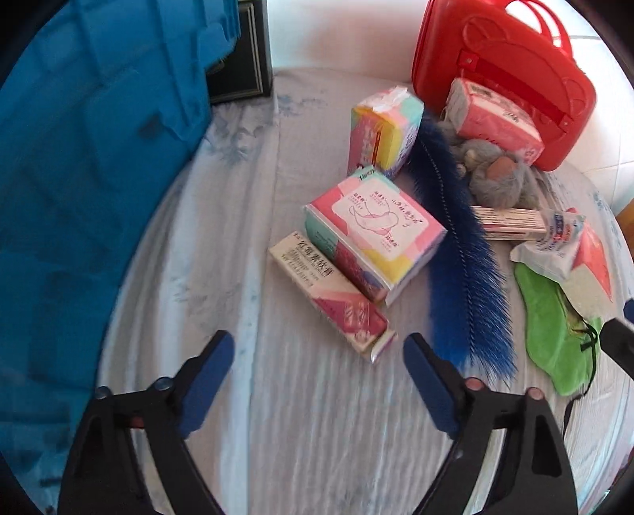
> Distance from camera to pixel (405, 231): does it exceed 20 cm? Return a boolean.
false
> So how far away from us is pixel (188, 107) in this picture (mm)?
153 mm
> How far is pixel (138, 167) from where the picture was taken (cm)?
12.9 cm
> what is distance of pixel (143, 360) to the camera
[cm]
14.5 cm
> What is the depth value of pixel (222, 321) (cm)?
16.7 cm
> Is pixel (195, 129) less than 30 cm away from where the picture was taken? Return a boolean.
true
